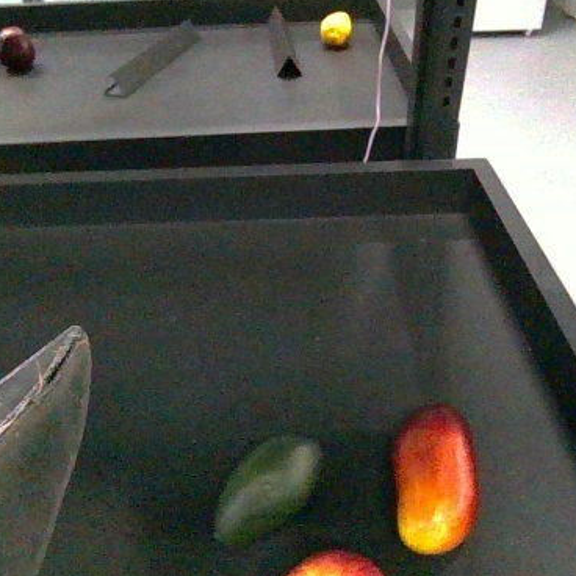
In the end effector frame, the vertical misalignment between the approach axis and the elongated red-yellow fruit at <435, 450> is 0.329 m down.
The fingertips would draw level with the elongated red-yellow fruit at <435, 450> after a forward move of 0.249 m.
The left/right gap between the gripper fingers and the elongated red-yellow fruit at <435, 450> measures 0.100 m right.
